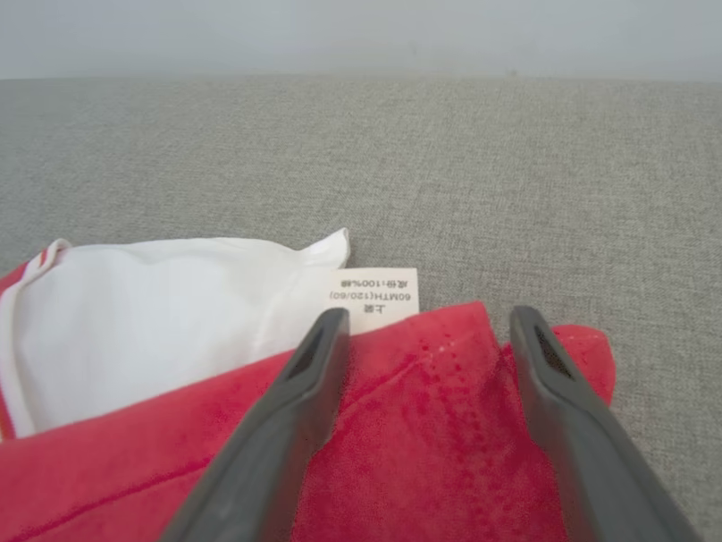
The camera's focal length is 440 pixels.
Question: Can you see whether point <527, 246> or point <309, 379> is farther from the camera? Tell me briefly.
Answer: Point <527, 246> is the farther one.

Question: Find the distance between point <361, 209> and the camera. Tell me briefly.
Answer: Around 16.9 cm.

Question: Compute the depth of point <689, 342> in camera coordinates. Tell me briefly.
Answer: Somewhere near 11.4 cm.

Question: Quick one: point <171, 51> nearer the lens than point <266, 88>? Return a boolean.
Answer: false

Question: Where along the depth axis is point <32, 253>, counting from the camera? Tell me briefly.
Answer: Looks like 18.0 cm.

